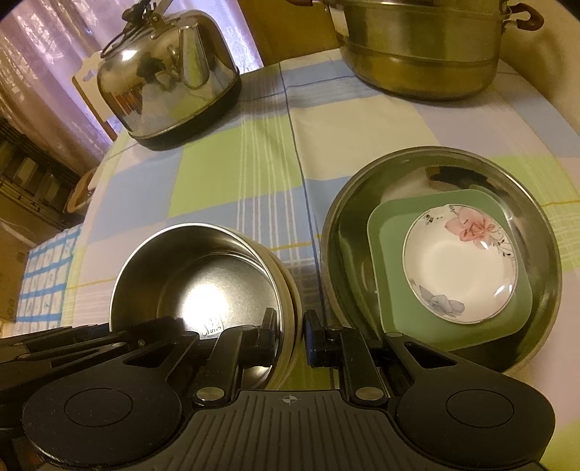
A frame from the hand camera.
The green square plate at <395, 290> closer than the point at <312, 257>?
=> yes
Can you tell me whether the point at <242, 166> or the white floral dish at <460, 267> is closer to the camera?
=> That would be the white floral dish at <460, 267>.
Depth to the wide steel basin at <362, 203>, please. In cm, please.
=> Somewhere near 22.7cm.
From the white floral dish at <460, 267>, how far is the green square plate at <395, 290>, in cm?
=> Somewhere around 6.2cm.
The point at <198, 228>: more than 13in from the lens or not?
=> no
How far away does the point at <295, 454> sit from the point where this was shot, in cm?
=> 3.9cm from the camera.
